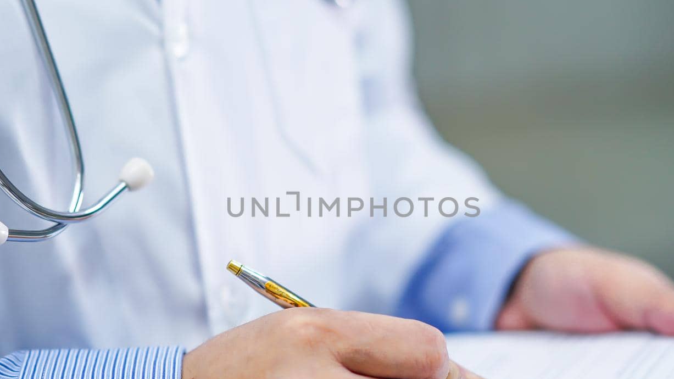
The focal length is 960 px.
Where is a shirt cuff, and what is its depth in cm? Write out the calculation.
Location: (477, 267)
Endpoints: (406, 317), (541, 218)
Size in the image = sqrt((541 - 406)**2 + (317 - 218)**2) = 167 px
True size ~ 9.8 cm
Depth = focal length * true size / size in the image = 960 * 9.8 / 167 = 56.3 cm
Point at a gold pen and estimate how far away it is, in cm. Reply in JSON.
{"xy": [301, 302], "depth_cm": 37.7}
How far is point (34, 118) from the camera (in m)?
0.404
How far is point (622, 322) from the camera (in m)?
0.486
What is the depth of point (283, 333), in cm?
35.0
